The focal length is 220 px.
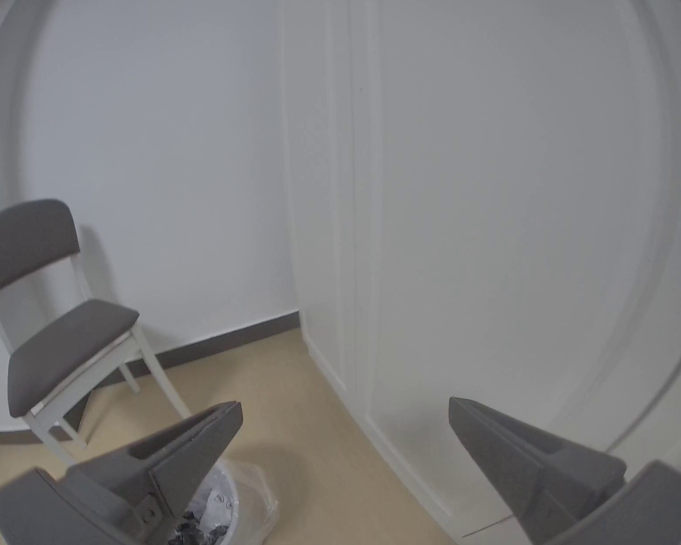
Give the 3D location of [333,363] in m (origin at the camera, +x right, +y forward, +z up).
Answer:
(-0.021, 0.623, -0.266)

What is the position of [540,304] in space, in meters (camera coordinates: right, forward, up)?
(0.159, 0.141, -0.022)

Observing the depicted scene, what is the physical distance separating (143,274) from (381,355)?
872 millimetres

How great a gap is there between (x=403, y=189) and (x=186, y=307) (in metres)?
0.906

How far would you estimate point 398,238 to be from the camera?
281 mm

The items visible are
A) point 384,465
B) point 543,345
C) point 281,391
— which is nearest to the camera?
point 543,345

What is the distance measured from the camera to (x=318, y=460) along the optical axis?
49.6 centimetres

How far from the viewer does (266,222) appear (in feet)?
2.830

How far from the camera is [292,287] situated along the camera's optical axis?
1008 millimetres

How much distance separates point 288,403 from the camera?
67.8 centimetres

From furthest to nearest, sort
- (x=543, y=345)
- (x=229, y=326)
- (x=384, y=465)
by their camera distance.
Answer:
(x=229, y=326)
(x=384, y=465)
(x=543, y=345)

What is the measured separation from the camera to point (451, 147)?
0.605 feet

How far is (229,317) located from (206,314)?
9.9cm

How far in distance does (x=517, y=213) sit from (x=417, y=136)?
0.132 meters

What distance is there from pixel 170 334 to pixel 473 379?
3.420ft

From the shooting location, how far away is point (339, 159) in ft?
1.174

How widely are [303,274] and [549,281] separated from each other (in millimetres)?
604

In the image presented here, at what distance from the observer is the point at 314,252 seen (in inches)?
21.77

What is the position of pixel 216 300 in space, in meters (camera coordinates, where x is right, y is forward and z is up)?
(-0.513, 0.851, -0.110)

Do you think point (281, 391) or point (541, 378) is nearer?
point (541, 378)

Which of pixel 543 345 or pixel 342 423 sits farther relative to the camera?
pixel 342 423

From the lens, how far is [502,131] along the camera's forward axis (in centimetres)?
13.9

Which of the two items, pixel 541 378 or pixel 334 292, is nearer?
pixel 541 378
